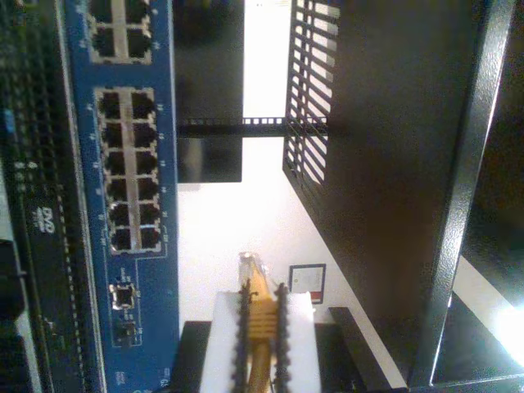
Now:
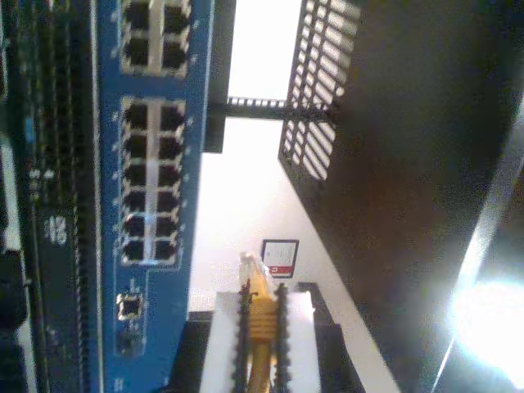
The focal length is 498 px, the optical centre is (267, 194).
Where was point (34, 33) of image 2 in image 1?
[7, 31]
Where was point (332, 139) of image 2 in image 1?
[326, 140]
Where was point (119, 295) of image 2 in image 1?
[112, 285]
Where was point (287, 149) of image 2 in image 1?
[291, 160]
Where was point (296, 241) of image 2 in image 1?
[323, 266]
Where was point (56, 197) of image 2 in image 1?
[41, 188]
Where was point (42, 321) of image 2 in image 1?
[39, 313]
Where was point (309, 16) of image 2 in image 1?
[299, 27]
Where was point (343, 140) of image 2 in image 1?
[336, 138]
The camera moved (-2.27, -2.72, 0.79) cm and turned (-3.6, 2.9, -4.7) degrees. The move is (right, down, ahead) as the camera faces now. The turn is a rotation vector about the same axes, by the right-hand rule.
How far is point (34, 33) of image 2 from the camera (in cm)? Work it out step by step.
In image 1: (7, 31)
Lens distortion: small
Without the rotation = (7, 31) rotated by (3.6, -2.9, 4.7) degrees = (-16, -33)
Parallax in y = -33 - 33 = -66 px
Pixels from centre = -33 - 194 = -227 px
Depth = (focal length * move down - pixels from centre * move ahead) / parallax = (498 * (-2.72) - (-227) * 0.79) / (-66) = (-1354.56 - (-179.33)) / (-66) = -1175.23 / (-66) = 17.8 cm
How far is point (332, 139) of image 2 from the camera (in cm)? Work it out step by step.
In image 1: (326, 140)
Lens distortion: small
Without the rotation = (326, 140) rotated by (3.6, -2.9, 4.7) degrees = (307, 112)
Parallax in y = 112 - 139 = -27 px
Pixels from centre = 112 - 194 = -82 px
Depth = (focal length * move down - pixels from centre * move ahead) / parallax = (498 * (-2.72) - (-82) * 0.79) / (-27) = (-1354.56 - (-64.78)) / (-27) = -1289.78 / (-27) = 47.8 cm
